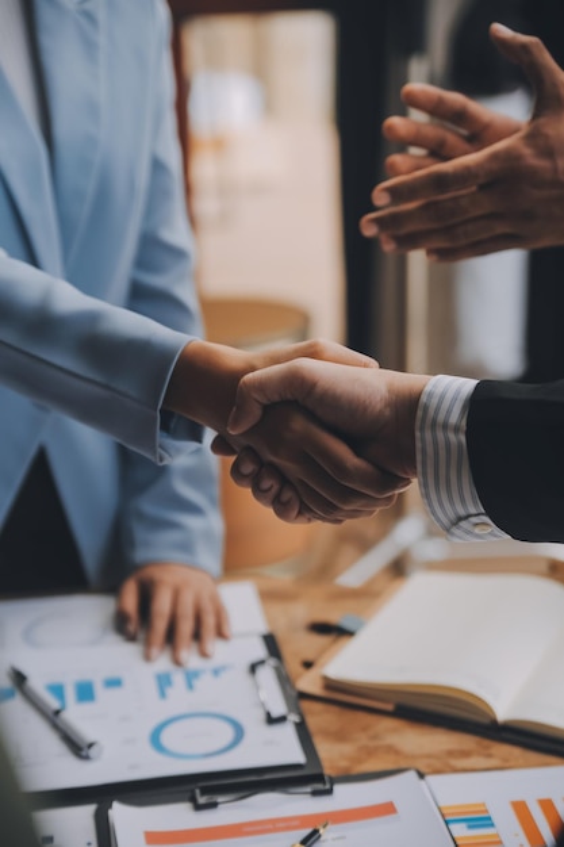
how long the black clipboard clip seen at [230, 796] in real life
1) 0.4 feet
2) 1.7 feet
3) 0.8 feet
1
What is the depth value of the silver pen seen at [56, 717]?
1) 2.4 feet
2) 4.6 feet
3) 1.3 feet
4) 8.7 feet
2
